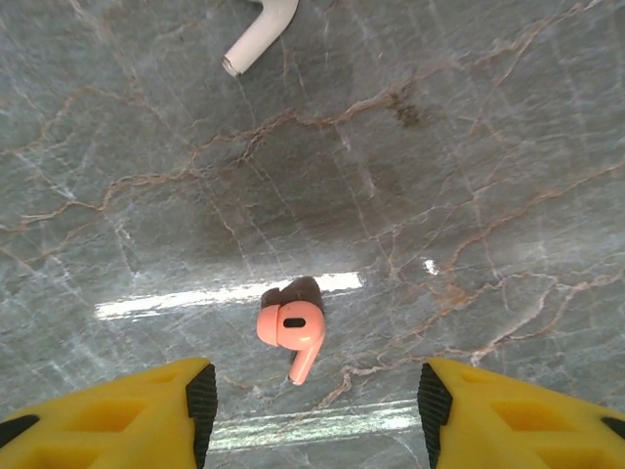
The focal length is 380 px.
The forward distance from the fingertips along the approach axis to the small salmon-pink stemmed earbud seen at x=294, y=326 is 2.3 centimeters.
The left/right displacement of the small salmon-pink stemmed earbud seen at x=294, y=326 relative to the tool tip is 0.7 centimeters to the left.
